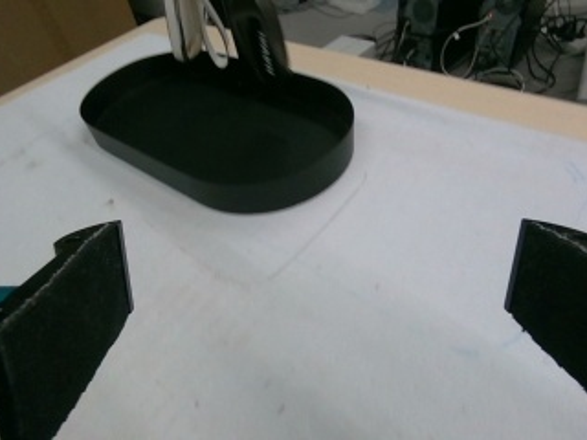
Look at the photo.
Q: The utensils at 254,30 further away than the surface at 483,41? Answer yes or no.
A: No.
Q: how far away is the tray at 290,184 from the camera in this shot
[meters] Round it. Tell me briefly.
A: 0.28 m, roughly.
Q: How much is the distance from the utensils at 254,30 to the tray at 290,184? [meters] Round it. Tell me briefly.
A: Close to 0.14 m.
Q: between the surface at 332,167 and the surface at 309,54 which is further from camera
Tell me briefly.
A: My answer is the surface at 309,54.
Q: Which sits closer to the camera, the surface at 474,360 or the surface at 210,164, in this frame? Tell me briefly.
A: Pretty sure it's the surface at 474,360.
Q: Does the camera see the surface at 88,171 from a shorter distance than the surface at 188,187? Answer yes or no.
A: No.
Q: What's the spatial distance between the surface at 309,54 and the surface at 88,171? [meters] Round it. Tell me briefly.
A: Approximately 0.30 m.
